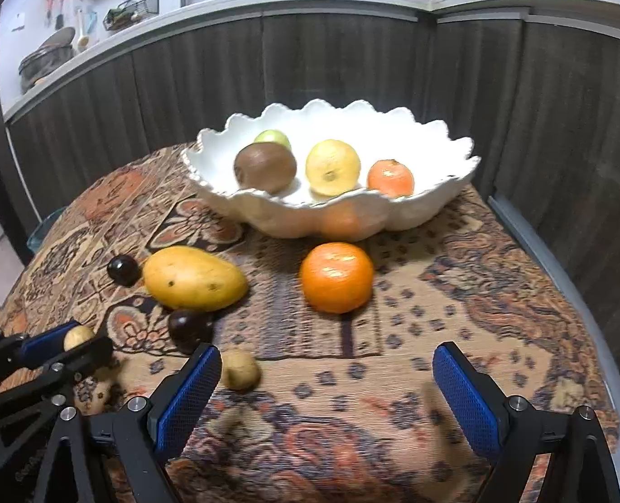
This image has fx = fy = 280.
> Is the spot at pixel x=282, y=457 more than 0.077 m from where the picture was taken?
yes
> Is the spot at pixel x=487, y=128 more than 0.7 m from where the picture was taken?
no
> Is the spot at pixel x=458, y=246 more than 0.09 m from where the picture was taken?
yes
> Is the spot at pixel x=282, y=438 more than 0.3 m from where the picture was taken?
no
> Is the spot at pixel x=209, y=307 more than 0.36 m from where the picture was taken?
no
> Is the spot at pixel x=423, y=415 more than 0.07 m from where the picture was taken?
yes
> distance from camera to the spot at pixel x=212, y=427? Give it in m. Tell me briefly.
About 0.117 m from the camera.
